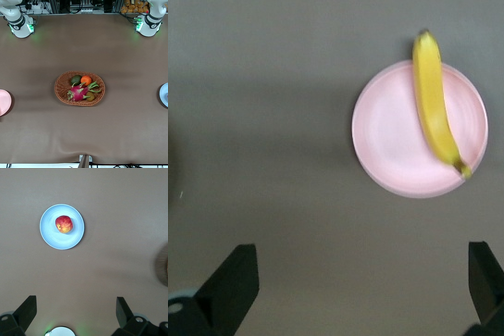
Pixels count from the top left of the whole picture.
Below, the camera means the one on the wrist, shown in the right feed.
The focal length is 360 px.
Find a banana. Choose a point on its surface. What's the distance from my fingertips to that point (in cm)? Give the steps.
Where the fingertips would meet: at (363, 248), depth ≈ 16.4 cm
Banana: at (432, 103), depth ≈ 50.7 cm
Forward = object depth − fingertip depth = 50.7 − 16.4 = 34.3 cm
Right of the fingertips ≈ 7.5 cm
Down from the fingertips ≈ -8.1 cm
Straight-line distance = √(forward² + right² + down²) = √(34.3² + 7.5² + (-8.1)²) = 36.0 cm
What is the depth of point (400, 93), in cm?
52.9
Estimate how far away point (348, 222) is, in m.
0.57
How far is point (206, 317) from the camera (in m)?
0.11
